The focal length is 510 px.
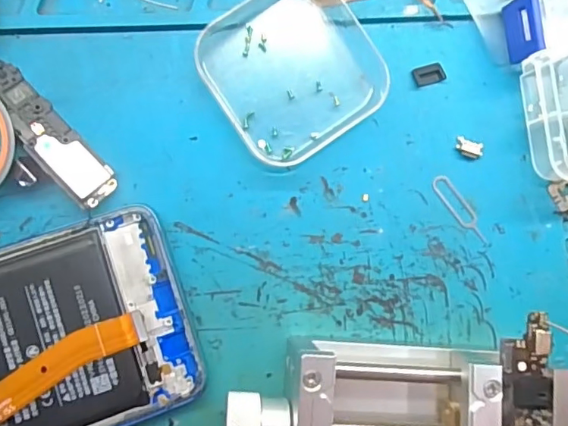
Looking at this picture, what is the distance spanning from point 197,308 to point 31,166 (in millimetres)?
83

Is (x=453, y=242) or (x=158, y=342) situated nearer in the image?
(x=158, y=342)

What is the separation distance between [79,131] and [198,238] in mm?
62

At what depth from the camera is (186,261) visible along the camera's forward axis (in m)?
0.200

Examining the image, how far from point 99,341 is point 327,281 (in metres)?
0.089

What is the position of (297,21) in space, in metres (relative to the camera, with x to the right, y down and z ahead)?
(0.005, -0.078, 0.204)

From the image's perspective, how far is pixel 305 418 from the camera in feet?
0.572

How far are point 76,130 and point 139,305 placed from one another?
7.1 cm

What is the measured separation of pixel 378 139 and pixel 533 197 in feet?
0.232

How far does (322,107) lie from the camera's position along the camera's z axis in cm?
20.8

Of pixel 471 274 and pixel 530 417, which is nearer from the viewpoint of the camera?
pixel 530 417

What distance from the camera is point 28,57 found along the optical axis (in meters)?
0.191

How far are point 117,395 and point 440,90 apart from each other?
0.575 ft

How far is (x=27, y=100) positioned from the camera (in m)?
0.188

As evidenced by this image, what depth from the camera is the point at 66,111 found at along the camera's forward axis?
7.60 inches

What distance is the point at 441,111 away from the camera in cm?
21.7

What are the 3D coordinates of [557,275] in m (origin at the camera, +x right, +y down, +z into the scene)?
(0.114, 0.025, 0.222)

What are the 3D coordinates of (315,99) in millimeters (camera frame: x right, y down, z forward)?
(13, -47, 207)

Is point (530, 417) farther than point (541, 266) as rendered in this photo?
No

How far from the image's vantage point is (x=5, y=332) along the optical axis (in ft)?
0.596

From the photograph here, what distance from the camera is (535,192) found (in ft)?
0.729
